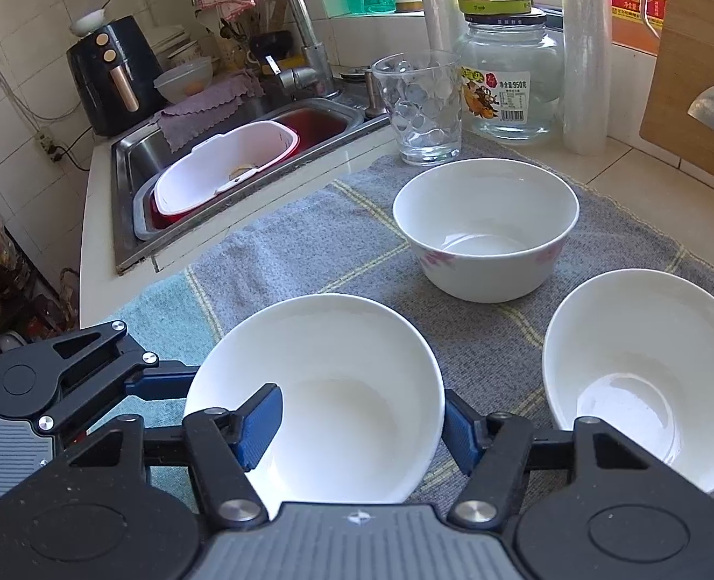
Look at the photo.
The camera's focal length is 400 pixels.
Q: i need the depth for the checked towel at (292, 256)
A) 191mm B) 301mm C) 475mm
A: B)
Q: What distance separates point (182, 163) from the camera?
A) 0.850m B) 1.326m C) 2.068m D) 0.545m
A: D)
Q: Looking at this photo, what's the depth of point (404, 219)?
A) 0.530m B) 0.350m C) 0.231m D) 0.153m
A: C)
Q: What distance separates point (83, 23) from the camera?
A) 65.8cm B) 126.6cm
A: A)
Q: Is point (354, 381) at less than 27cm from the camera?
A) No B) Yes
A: B)
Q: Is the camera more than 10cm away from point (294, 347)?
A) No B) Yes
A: B)
